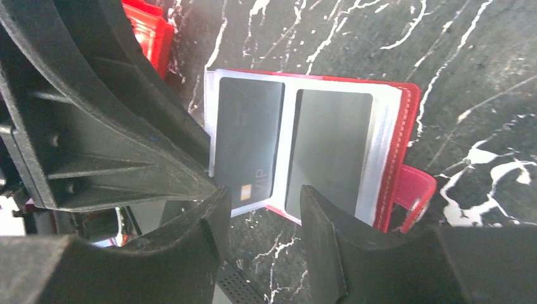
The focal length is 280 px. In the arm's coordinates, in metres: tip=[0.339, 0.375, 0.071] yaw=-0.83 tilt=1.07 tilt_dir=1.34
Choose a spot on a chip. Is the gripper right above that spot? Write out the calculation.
Chip: at (246, 192)
Going straight down, the gripper lands at: (320, 179)
Gap right in the picture ≈ -0.036 m
Gap up in the picture ≈ -0.009 m
Picture right, in the arm's axes = (cos(yaw), sin(yaw)) = (cos(-0.83), sin(-0.83)) = (0.675, -0.738)
Picture up, in the arm's axes = (-sin(yaw), cos(yaw)) = (0.738, 0.675)
Move = gap right × picture right + gap up × picture up = -0.036 × (0.675, -0.738) + (-0.009) × (0.738, 0.675) = (-0.031, 0.020) m
Goal = tip + move = (0.339, 0.375) + (-0.031, 0.020) = (0.308, 0.395) m
Length of the move = √((-0.031)² + 0.020²) = 0.037 m
Lined up (within 0.02 m)? 0.037 ≥ 0.02, so no
